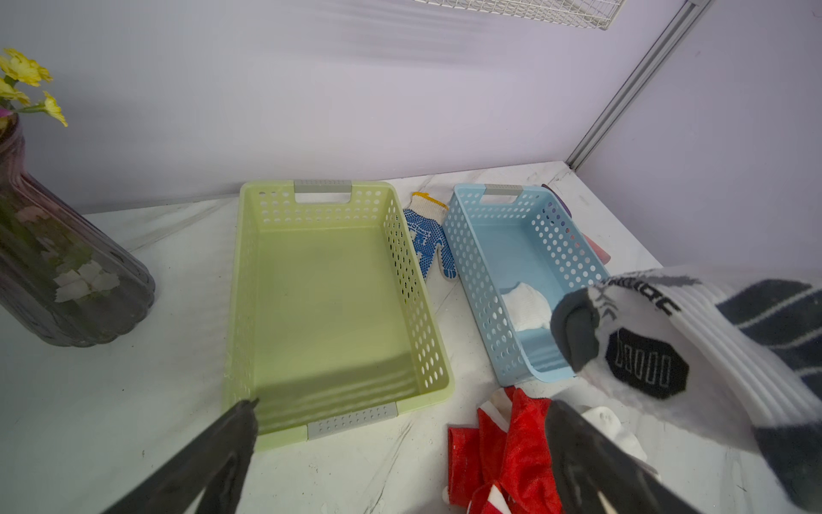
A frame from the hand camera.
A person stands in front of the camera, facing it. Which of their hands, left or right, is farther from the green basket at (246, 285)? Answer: left
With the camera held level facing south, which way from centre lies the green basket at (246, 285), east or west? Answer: east
